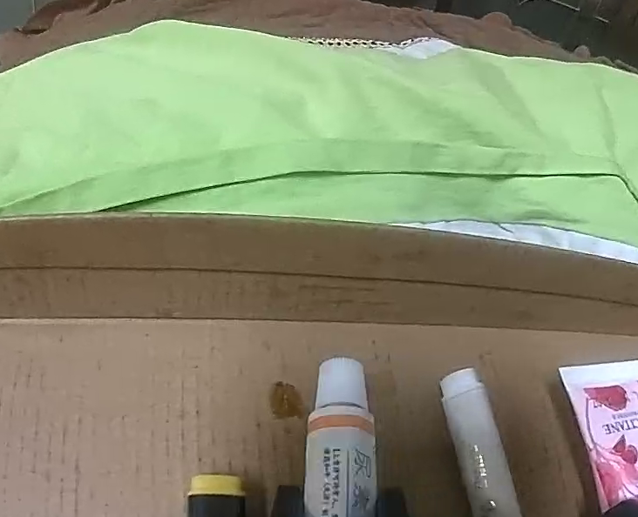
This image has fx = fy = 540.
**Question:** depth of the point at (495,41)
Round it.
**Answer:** 40cm.

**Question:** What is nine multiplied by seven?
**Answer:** Nine multiplied by seven is sixty-three.

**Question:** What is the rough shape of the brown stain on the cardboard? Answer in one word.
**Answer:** Round

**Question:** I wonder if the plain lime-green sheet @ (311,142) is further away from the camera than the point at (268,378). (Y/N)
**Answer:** Y.

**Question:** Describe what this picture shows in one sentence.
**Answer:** A few tubes and other small items are in a cardboard box, with a lime-green cloth and a brown cloth behind it.

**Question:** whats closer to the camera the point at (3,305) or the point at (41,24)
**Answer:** The point at (3,305).

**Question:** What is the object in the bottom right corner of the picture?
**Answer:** It is a pink and white tube with printing on it.

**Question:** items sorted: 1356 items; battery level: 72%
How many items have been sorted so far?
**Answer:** 1356 items

